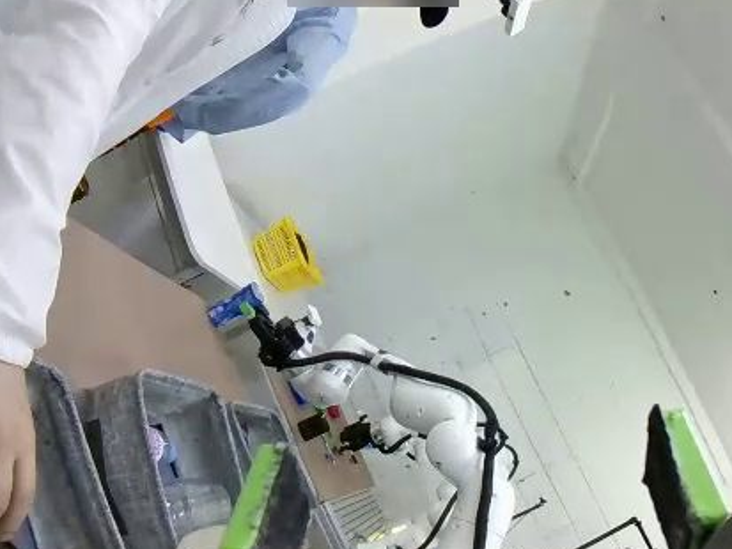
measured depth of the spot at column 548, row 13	2.40 meters
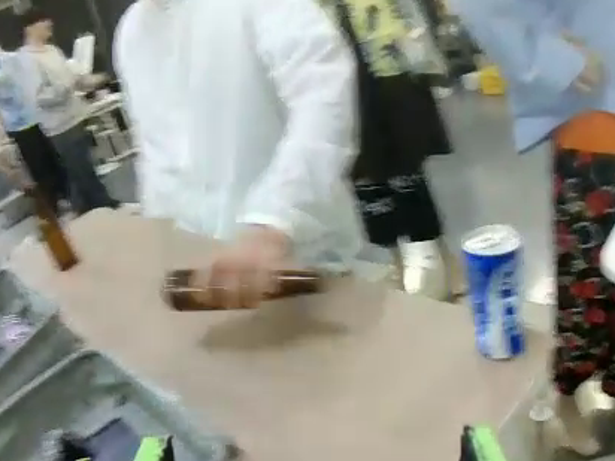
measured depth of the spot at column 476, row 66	4.72 meters
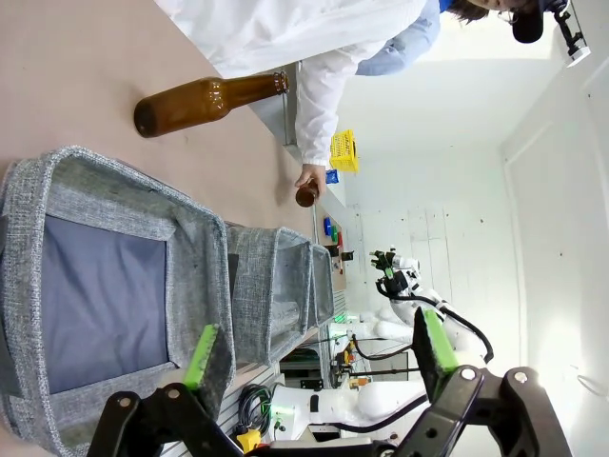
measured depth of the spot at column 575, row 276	2.06 meters
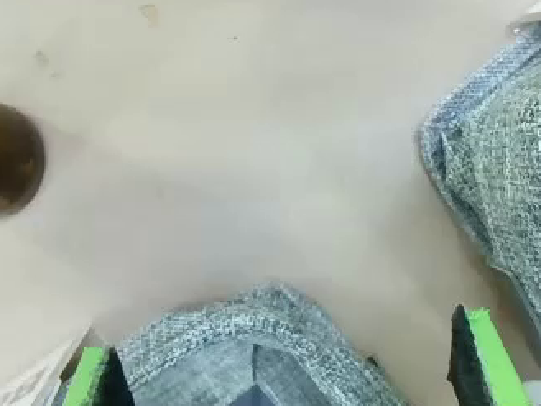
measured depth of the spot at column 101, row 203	0.26 meters
